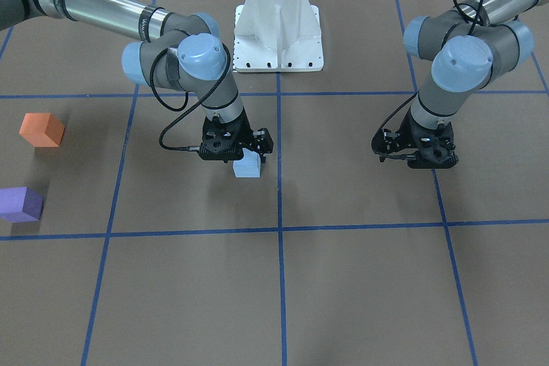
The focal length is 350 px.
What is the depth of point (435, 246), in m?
0.839
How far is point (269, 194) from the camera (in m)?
0.871
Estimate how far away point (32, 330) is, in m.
0.724
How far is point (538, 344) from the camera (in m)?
0.755
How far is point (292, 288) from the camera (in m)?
0.780
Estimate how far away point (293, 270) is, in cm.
79.5
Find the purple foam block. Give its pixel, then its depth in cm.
(12, 205), 76.4 cm
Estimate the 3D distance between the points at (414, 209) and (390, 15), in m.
0.672
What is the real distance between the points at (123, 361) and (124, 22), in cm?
68.0
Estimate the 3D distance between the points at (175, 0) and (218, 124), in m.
0.709
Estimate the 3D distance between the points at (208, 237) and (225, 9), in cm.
75.2
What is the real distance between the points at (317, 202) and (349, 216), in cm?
8.7
